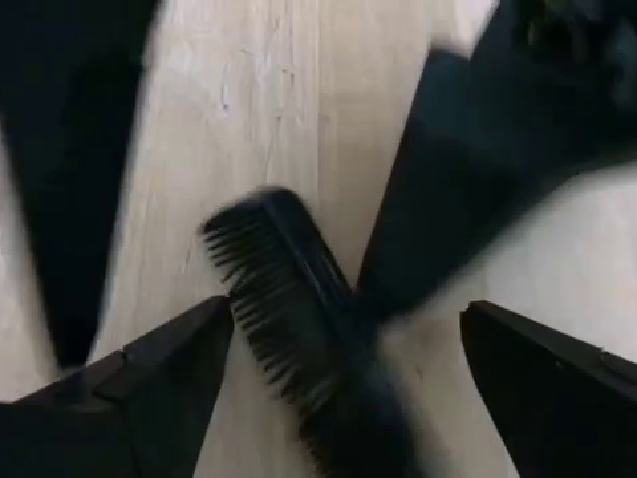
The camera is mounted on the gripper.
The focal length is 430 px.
**Question:** what depth is the surface at (520, 457) at
Give it in cm. Use a full sentence.
**Answer:** The distance from the camera to the surface at (520, 457) comes out to 8.3 cm.

**Question:** What is the true 3D distance from the surface at (520, 457) to the surface at (431, 199)? Give it in cm. Use a full sentence.
**Answer:** The Euclidean distance from the surface at (520, 457) to the surface at (431, 199) measures 5.4 cm.

**Question:** which one closer to camera, the surface at (483, 295) or the surface at (559, 442)? Use a full sentence.
**Answer:** Of the surface at (483, 295) and the surface at (559, 442), nearest the camera position is the surface at (559, 442).

**Question:** If I'm looking through this camera, how far away is the surface at (559, 353)? Give it in cm. Use a full sentence.
**Answer:** The distance from the camera to the surface at (559, 353) is 7.4 cm.

**Question:** What's the straight distance from the surface at (559, 442) over to the surface at (559, 353)? Give it in cm. Use a full sentence.
**Answer:** The surface at (559, 353) lies at a distance from the surface at (559, 442) of about 1.5 cm.

**Question:** what is distance of the surface at (579, 48) to the camera
Give it in cm. Use a full sentence.
**Answer:** The camera is separated from the surface at (579, 48) by 8.7 cm.

**Question:** How far does the surface at (405, 141) lie from the point of view of this shot? Give it in cm. Use a full sentence.
**Answer:** The estimated depth of the surface at (405, 141) from the camera is 9.6 cm.

**Question:** I'd like the distance from the camera to the surface at (431, 199). Give it in cm. Use a full sentence.
**Answer:** Looking through the camera, the surface at (431, 199) is about 9.7 cm away.

